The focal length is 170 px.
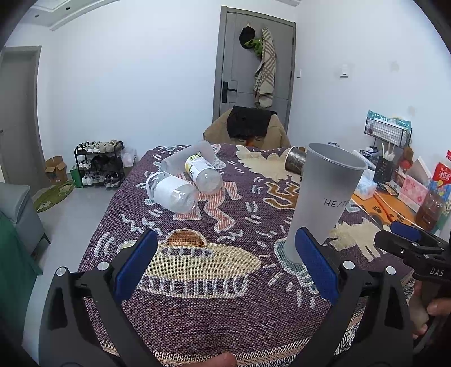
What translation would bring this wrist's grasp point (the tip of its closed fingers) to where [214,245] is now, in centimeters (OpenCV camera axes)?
(-1.8, 7.5, 15.1)

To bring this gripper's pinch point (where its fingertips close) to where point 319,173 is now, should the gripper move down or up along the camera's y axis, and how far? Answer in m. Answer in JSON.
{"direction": "up", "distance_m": 0.044}

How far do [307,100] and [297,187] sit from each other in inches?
56.32

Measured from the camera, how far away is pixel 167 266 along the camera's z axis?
229 mm

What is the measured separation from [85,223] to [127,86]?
4.767 ft

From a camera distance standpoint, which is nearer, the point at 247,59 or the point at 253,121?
the point at 253,121

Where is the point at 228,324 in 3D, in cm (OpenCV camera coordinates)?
(0.4, 17.7, 16.0)

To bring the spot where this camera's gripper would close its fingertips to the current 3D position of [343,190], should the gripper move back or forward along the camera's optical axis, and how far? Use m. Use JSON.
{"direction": "forward", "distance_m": 0.034}

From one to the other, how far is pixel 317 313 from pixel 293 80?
6.991ft

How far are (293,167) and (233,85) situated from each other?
146.1 centimetres

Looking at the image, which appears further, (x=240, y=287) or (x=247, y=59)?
(x=247, y=59)

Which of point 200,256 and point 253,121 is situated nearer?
point 200,256

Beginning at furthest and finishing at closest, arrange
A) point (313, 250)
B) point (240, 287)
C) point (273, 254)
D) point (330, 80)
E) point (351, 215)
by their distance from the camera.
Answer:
point (330, 80), point (351, 215), point (273, 254), point (240, 287), point (313, 250)

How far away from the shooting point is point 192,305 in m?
0.180

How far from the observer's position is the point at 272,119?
106.0 centimetres

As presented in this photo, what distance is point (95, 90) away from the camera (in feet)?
4.445

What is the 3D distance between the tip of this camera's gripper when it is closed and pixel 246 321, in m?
0.149

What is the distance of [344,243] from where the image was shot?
0.922 feet

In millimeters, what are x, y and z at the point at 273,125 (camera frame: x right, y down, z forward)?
(309, -352, 1036)

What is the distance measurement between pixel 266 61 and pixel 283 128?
97.0cm

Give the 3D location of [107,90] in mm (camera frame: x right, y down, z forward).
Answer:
(-1316, -1008, 1397)

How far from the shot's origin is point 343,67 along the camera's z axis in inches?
35.12

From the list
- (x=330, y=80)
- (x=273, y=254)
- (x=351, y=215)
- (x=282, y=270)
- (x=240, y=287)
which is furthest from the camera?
(x=330, y=80)

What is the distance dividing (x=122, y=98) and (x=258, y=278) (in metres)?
2.019

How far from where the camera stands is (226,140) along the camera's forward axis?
3.903ft

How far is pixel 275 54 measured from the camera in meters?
1.459

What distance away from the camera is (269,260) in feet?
0.849
